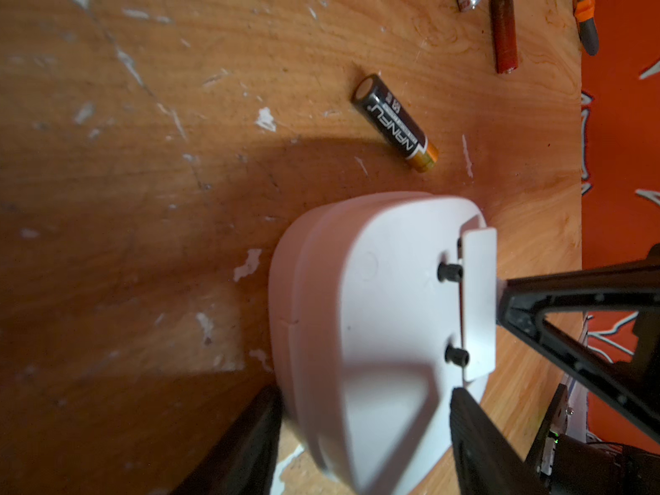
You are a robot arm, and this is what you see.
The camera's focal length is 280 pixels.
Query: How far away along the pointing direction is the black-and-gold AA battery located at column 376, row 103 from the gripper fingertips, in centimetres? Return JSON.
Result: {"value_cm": 6.0}
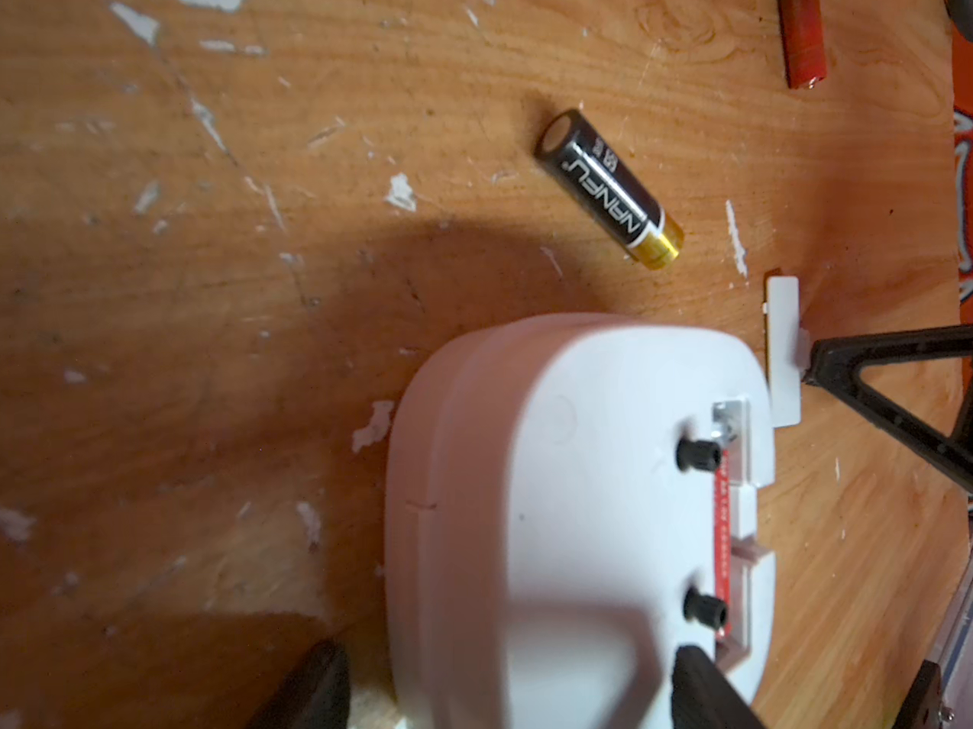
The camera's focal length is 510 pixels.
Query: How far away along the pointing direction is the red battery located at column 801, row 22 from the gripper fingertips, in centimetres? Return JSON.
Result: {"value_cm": 18.4}
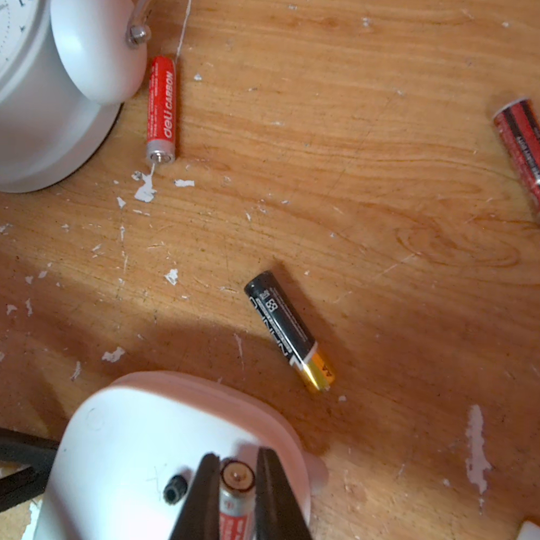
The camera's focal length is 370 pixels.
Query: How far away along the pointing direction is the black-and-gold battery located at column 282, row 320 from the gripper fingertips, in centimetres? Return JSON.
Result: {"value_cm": 5.9}
